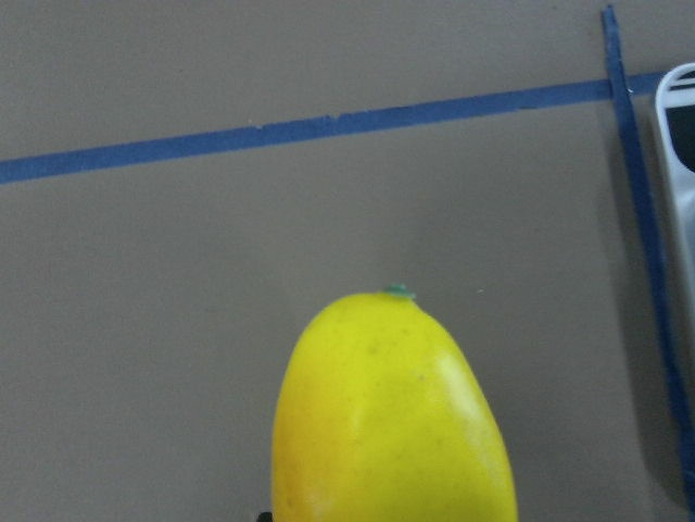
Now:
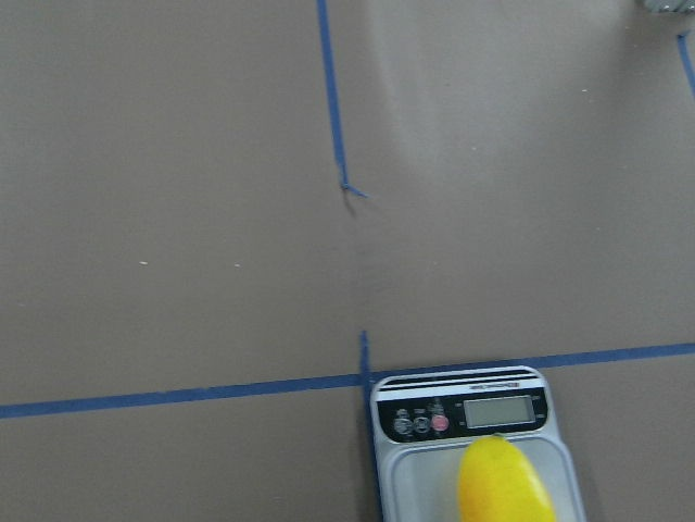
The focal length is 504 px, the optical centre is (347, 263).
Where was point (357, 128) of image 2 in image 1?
out of view
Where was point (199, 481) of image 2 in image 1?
[347, 274]
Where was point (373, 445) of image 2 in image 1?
[642, 198]
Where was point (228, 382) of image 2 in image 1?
[375, 104]
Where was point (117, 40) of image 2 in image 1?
out of view
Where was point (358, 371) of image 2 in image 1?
[605, 75]
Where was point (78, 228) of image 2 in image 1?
out of view
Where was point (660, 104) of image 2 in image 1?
out of view
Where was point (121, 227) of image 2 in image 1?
out of view
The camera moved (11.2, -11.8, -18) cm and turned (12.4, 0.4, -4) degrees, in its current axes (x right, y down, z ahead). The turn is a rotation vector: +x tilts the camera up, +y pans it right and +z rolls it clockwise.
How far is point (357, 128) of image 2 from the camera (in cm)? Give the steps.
Same point in image 1: out of view, so can't triangulate
Depth ≈ 49.0 cm
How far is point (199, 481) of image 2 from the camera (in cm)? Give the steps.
Same point in image 1: (347, 274)
Lens distortion: small
Without the rotation = (347, 274) rotated by (-12.4, -0.4, 4) degrees = (339, 385)
Shift in x = 339 − 199 = 140 px
Pixels from centre = 339 − 347 = -8 px
Depth = (focal length × move right − pixels from centre × move ahead) ÷ shift = (504 × 11.2 − (-8) × (-18)) ÷ 140 = (5644.8 − 144) ÷ 140 = 5500.8 ÷ 140 = 39.3 cm
